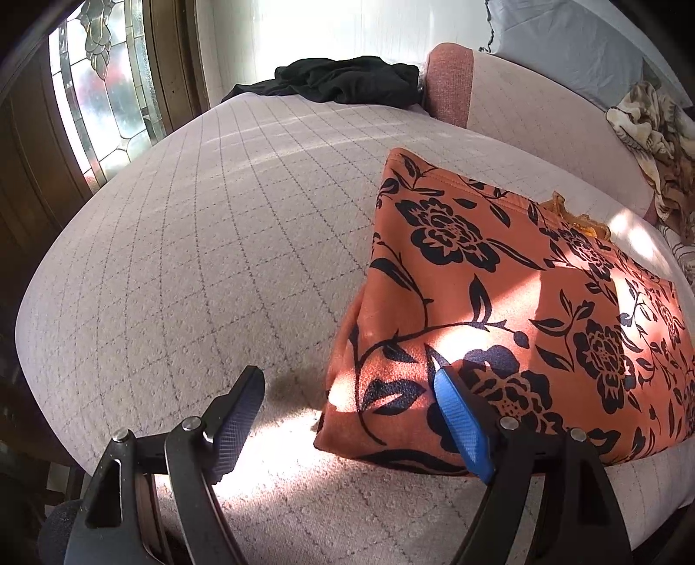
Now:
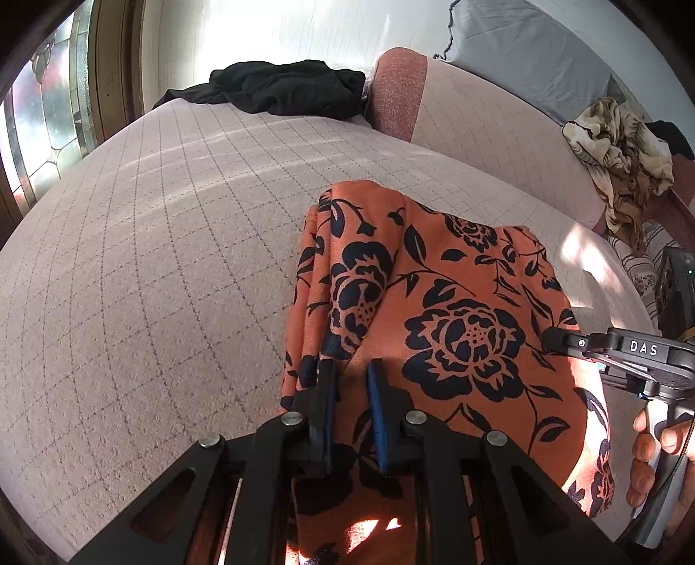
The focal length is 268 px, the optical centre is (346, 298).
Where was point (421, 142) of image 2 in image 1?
[476, 129]
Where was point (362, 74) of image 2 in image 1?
[415, 68]
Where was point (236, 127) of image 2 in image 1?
[307, 113]
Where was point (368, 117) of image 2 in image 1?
[425, 106]
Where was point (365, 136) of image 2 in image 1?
[424, 121]
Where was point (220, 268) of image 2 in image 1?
[304, 203]
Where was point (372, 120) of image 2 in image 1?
[429, 109]
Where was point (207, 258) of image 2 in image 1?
[293, 197]
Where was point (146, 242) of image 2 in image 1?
[237, 188]
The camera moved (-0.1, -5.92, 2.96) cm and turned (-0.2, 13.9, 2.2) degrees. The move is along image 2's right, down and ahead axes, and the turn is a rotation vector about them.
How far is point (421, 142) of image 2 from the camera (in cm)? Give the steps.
Same point in image 1: (476, 129)
Lens distortion: too large to triangulate
Depth by eye ≈ 48.0 cm
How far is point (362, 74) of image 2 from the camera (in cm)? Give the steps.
Same point in image 1: (415, 68)
Lens distortion: too large to triangulate
Depth by eye ≈ 40.9 cm
